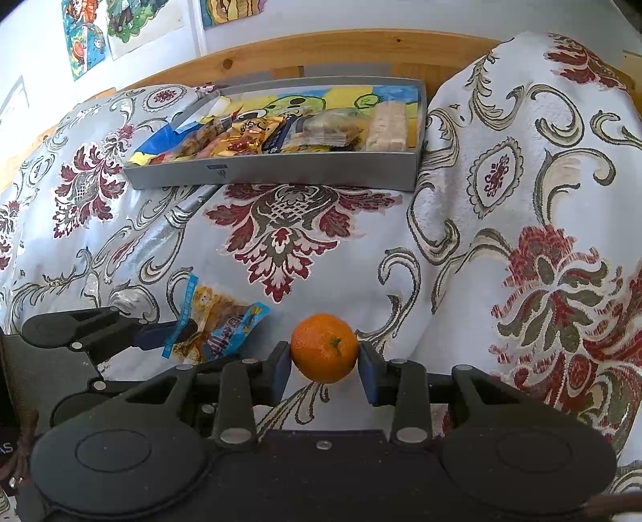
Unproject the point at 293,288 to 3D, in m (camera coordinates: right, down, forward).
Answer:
(-0.023, 0.009, 0.219)

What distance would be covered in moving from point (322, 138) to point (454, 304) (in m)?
0.168

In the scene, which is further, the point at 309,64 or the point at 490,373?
the point at 309,64

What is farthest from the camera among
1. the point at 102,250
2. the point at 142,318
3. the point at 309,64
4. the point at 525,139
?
the point at 309,64

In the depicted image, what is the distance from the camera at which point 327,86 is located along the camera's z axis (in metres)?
0.399

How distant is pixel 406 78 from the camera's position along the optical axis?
14.01 inches

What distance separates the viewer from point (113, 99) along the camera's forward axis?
0.357m

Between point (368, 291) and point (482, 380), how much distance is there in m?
0.125

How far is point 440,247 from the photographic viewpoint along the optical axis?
200 millimetres

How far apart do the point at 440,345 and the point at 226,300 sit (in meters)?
0.161

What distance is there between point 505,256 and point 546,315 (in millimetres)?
42

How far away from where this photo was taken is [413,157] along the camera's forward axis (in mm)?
210

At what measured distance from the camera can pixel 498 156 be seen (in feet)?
0.641

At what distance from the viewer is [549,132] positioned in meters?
0.143

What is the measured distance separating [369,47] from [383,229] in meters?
0.325

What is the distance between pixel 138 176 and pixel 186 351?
0.241 m

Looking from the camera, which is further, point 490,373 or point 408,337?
point 408,337

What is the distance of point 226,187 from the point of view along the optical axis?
0.932 ft

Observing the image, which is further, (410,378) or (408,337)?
(408,337)

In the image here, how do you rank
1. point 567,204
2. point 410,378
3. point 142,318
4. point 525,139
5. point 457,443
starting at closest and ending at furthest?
point 457,443
point 410,378
point 567,204
point 525,139
point 142,318

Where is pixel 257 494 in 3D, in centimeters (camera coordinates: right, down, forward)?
(-1.1, 3.7, 4.0)

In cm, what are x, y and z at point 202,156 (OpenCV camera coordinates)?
(-13.8, -13.6, 30.0)

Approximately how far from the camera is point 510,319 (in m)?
0.128
